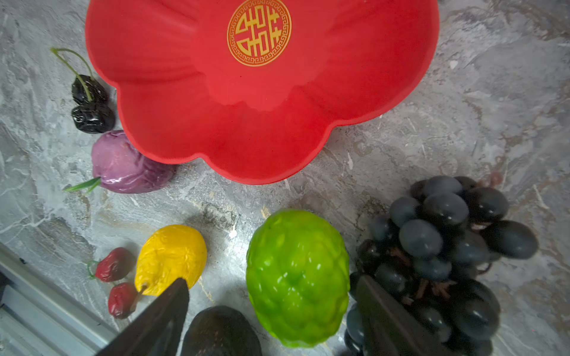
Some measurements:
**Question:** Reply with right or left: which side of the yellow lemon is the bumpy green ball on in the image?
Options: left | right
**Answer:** right

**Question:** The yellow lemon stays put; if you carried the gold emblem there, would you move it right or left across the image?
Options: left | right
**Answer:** left

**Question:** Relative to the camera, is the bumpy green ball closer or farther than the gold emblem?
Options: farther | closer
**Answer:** closer

